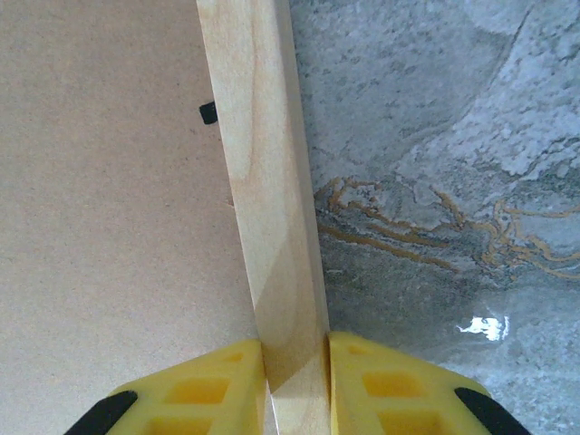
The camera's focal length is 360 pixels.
- Euclidean distance the point at column 402, row 92 to the point at column 280, row 77 (centimeters): 3
- sensor-to-point at column 280, row 77 distance (centimeters): 7
- direct distance the point at column 391, row 220–the point at column 528, row 111 (centimeters): 4
- the point at column 528, row 111 depth (from camera) (centimeters): 7
- direct distance the point at column 551, row 225–the point at column 186, row 100 (centimeters): 9
- the point at column 402, row 92 depth from viewpoint (centimeters): 8
- range to the point at column 551, row 225 (centimeters): 8
